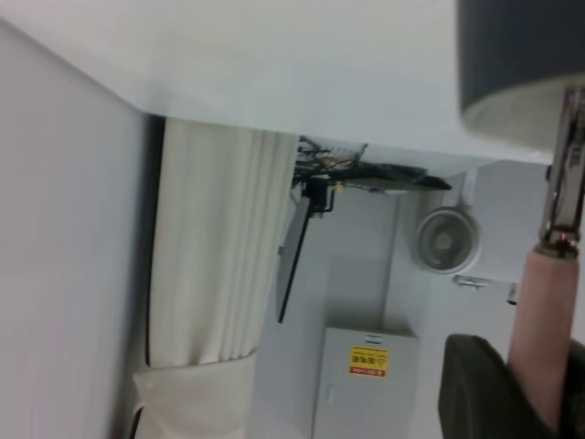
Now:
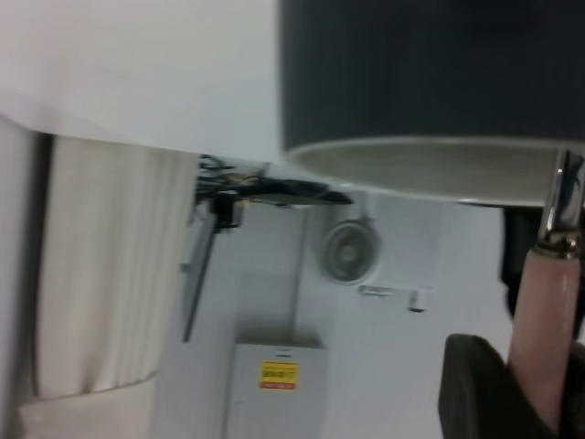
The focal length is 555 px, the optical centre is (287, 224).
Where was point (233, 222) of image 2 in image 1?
[326, 207]
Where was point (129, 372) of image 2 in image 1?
[232, 347]
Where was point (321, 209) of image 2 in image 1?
[415, 195]
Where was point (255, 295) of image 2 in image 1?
[345, 281]
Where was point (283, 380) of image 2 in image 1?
[373, 366]
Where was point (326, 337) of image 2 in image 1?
[418, 325]
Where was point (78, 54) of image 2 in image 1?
[200, 34]
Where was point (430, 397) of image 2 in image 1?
hidden
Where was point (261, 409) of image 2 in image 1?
[351, 394]
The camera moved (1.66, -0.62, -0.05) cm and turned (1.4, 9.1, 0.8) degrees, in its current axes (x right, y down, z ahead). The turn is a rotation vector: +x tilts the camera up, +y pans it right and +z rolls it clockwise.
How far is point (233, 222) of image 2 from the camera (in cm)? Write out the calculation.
Same point in image 1: (326, 207)
Lens distortion: small
With the camera's turn undone = (326, 207) rotated by (-1.4, -9.1, -0.8) degrees = (238, 221)
Disparity in x = 238 - 233 = 5 px, too small to triangulate
Depth by eye ≈ 223.7 cm
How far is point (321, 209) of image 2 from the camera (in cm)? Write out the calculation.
Same point in image 1: (415, 195)
Lens distortion: small
With the camera's turn undone = (415, 195) rotated by (-1.4, -9.1, -0.8) degrees = (324, 208)
Disparity in x = 324 - 321 = 3 px, too small to triangulate
Depth by eye ≈ 307.1 cm
